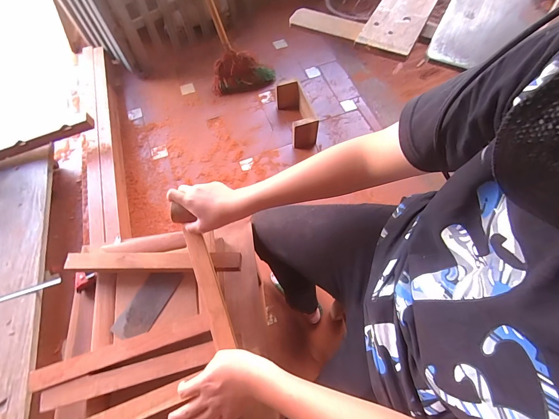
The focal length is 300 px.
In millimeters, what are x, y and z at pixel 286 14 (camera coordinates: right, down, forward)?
(55, -1459, 2227)

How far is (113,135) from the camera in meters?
1.434

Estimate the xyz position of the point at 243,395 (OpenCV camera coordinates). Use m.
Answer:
(-0.049, 0.259, 0.412)

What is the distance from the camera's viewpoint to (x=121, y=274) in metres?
0.599

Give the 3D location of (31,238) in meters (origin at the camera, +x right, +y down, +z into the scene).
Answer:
(-0.937, 0.108, 1.125)

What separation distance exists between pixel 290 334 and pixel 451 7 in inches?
39.47

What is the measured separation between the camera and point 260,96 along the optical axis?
5.263 feet

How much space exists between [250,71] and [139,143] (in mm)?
686

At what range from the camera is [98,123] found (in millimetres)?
1410

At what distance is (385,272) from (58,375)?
1.822 feet

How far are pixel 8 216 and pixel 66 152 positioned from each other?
435 mm

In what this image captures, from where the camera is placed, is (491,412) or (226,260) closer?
(491,412)

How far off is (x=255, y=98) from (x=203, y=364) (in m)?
1.399

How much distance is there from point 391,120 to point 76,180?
5.138 feet

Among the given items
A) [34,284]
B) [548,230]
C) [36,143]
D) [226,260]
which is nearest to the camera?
[548,230]

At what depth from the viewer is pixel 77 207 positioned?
52.86 inches

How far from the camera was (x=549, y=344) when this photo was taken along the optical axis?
20.4 cm

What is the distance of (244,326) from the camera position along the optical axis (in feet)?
2.037

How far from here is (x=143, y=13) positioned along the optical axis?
1511mm

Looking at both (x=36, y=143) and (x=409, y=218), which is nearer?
(x=409, y=218)

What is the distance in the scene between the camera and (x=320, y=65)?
1.726m

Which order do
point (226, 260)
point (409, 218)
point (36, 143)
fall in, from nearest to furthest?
point (409, 218)
point (226, 260)
point (36, 143)

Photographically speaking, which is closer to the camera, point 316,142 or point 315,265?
point 315,265
